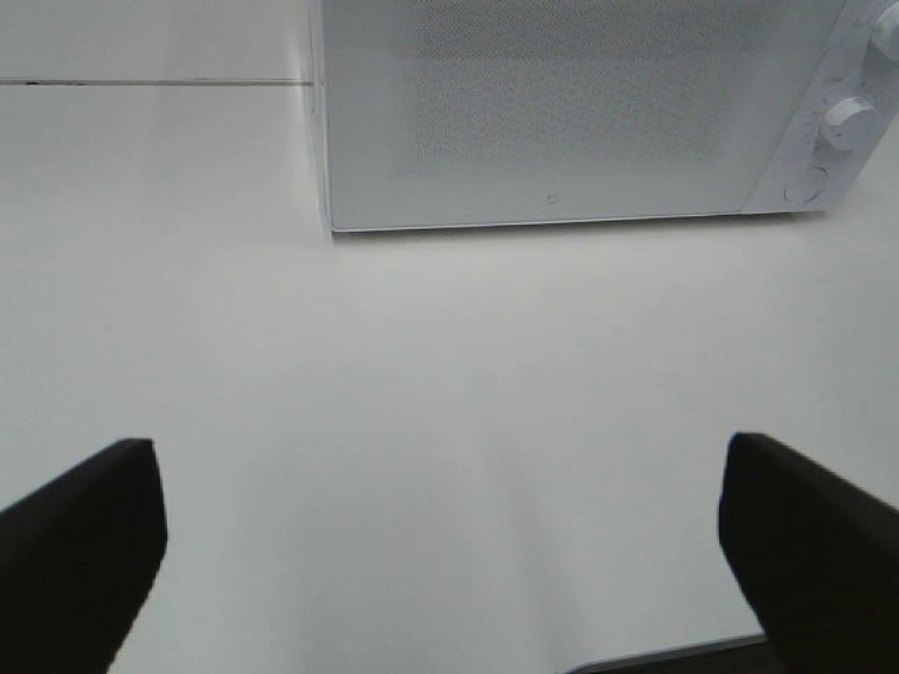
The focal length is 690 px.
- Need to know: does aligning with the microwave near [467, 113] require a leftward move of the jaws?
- No.
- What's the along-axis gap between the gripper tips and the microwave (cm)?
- ~36.0 cm.
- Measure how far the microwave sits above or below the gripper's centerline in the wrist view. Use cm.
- Up 3.0 cm.
